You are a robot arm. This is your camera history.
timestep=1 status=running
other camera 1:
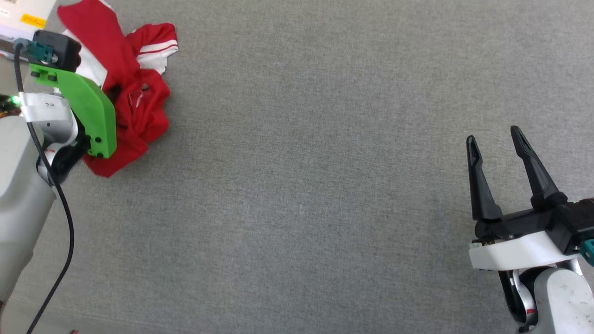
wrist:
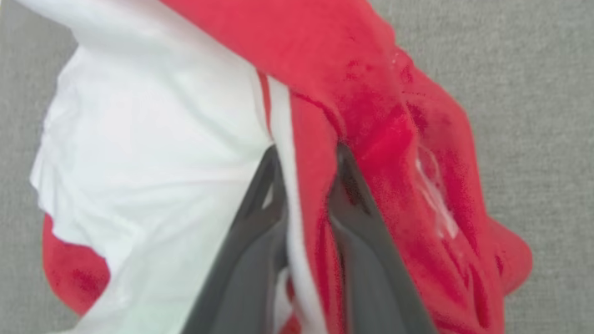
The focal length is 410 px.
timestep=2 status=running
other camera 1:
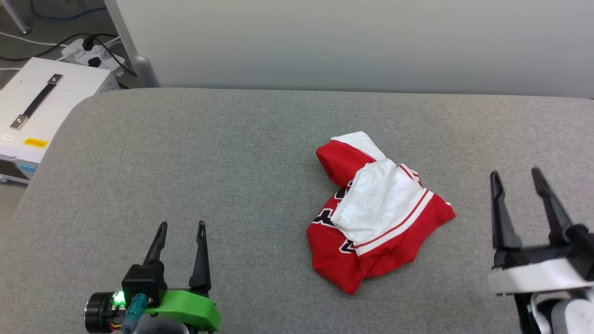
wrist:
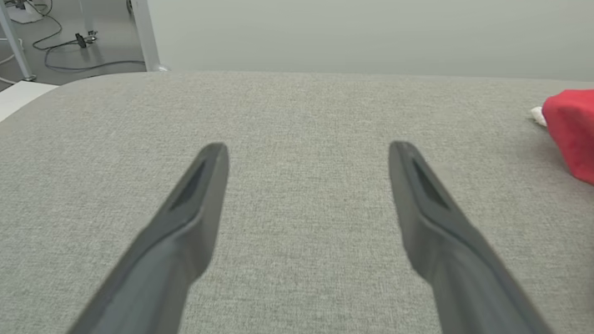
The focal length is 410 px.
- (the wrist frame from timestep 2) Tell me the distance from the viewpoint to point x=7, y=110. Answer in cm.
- 76.9 centimeters
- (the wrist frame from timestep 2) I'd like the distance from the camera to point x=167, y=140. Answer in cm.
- 33.8 centimeters
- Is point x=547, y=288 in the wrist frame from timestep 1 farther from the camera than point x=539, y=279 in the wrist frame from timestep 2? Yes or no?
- no
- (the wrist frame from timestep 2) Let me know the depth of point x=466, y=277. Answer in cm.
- 7.1 centimeters
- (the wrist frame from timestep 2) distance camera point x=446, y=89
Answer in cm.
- 40.7 centimeters
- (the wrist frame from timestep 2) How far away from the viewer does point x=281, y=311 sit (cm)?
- 21.8 centimeters
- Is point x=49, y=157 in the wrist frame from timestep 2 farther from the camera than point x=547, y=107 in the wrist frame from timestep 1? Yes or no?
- yes
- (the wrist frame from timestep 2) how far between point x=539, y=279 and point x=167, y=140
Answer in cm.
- 27.7 centimeters
